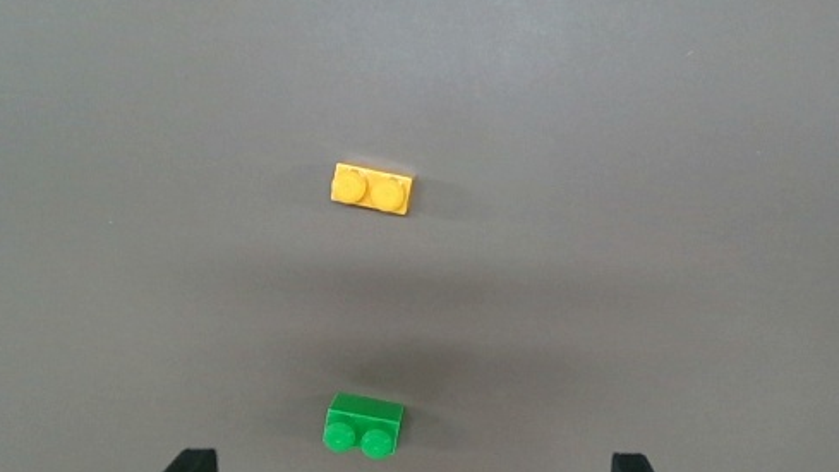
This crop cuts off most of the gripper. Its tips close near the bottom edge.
Compute the displacement from the fingertips to the yellow block in the end-effector frame. Go 5.1 cm to the left, 4.9 cm up and 37.4 cm forward.
Are the gripper fingertips closer than 70 cm to the green brick? Yes or no? Yes
